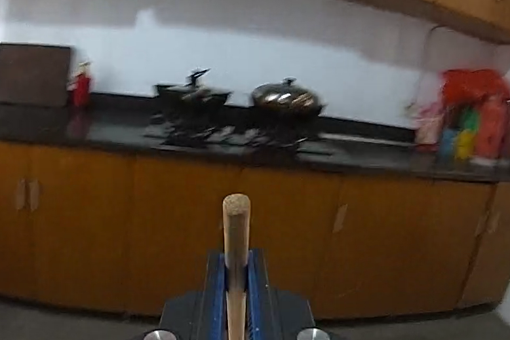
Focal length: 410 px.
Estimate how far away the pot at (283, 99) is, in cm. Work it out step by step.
Physical span ≈ 28.8 cm
Edge pixels: (253, 90), (323, 103)
Span in the image = √((323 - 253)² + (103 - 90)²) = 71 px
Distance = focal length × physical span / span in the image = 410 × 28.8 / 71 = 166.3 cm
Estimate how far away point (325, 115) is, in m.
1.969
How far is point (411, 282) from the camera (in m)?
1.621
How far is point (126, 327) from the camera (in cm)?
149.0
